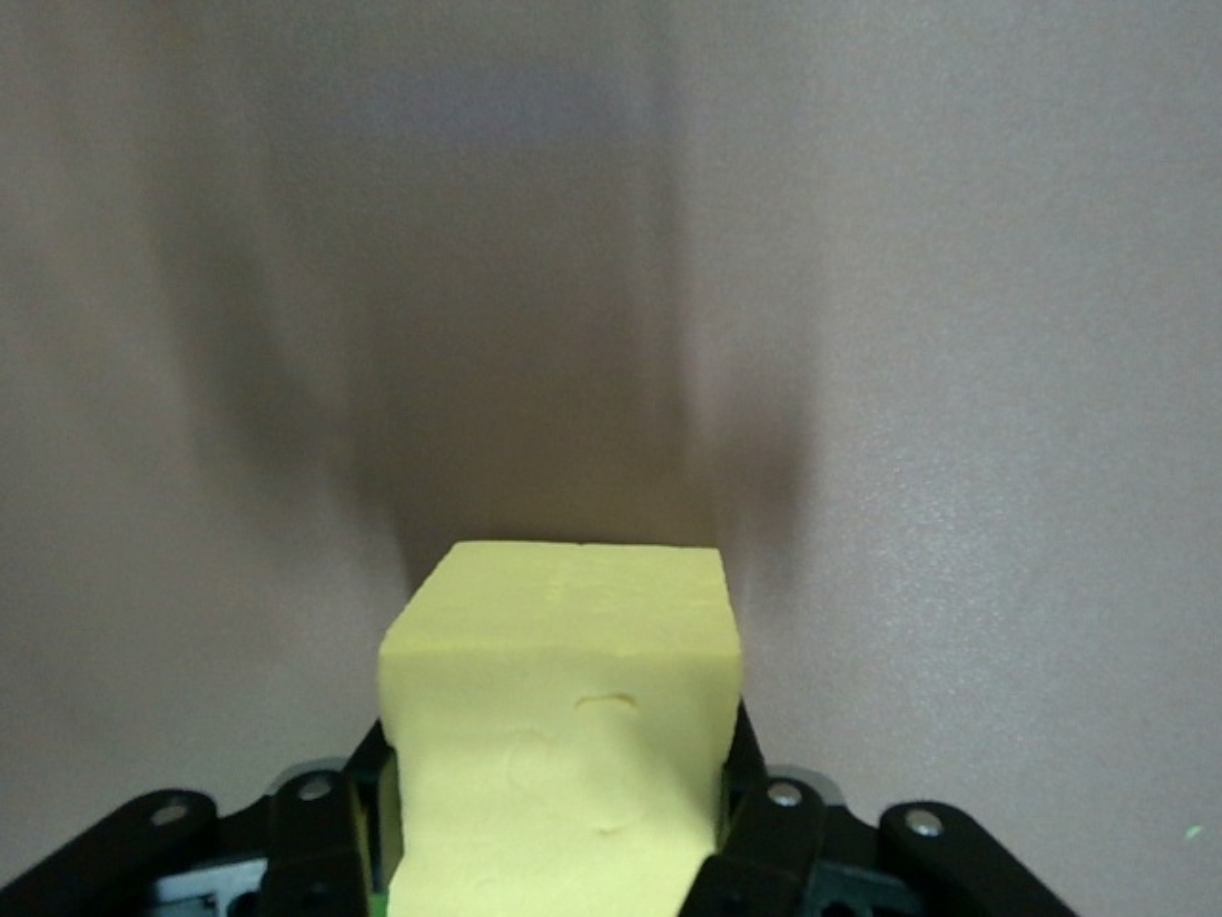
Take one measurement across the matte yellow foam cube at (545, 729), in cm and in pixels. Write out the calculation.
True size ≈ 5.8 cm
Endpoints: (386, 729), (732, 729)
Size in the image = 732 - 386 = 346 px
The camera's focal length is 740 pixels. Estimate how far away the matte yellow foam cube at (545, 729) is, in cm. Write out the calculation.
Depth = focal length × true size / size in the image = 740 × 5.8 / 346 = 12.4 cm
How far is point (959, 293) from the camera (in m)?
0.151
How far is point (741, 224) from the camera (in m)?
0.154
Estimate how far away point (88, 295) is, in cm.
18.1
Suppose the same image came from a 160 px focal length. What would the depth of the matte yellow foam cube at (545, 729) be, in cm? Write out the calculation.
Depth = focal length × true size / size in the image = 160 × 5.8 / 346 = 2.7 cm
